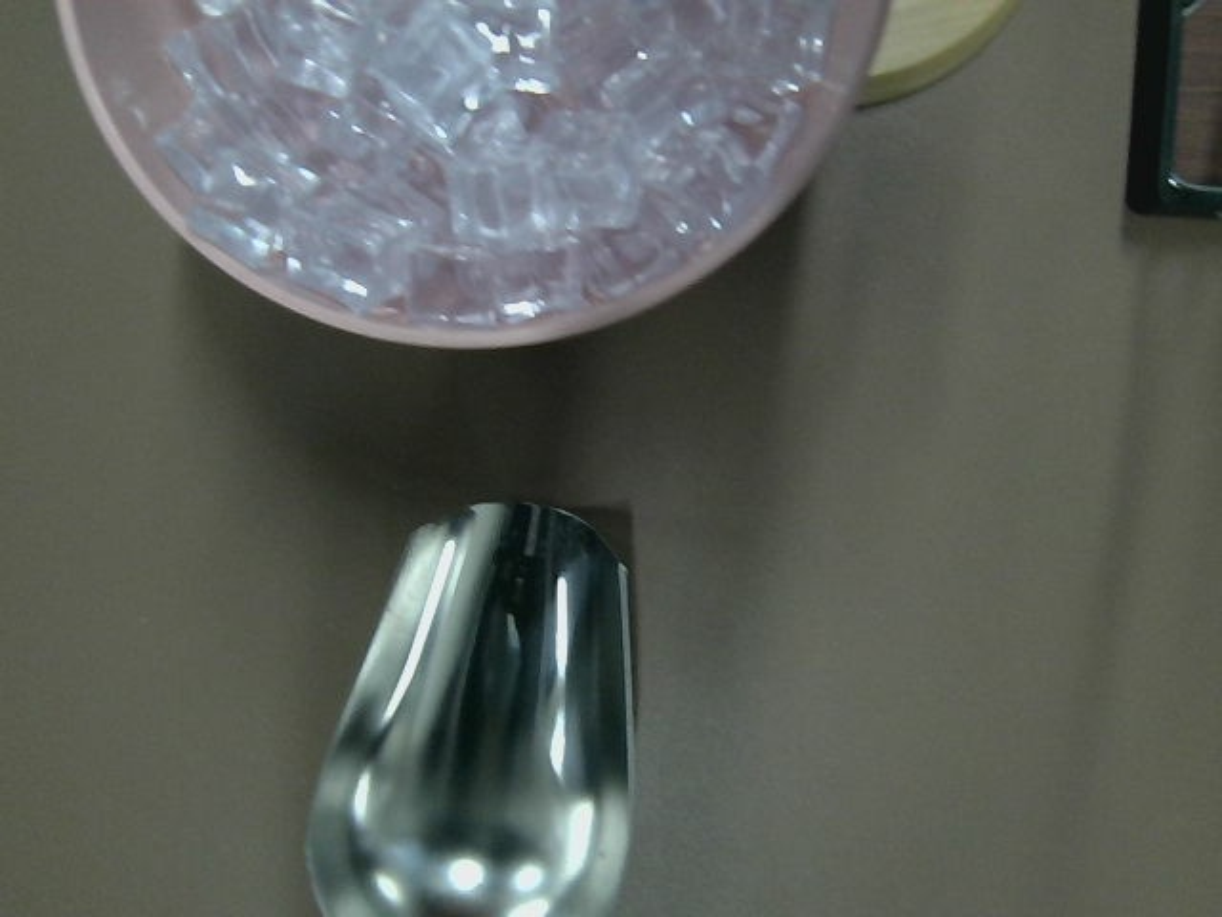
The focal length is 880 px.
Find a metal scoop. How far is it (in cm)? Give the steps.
Pixel: (476, 726)
Edge pixels: (344, 709), (634, 709)
Size in pixels = 634 − 344 = 290 px
Real size ≈ 9.5 cm
Depth = focal length × real size / size in pixels = 880 × 9.5 / 290 = 28.8 cm
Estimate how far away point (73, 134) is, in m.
0.306
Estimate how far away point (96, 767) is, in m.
0.314
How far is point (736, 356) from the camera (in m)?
0.306
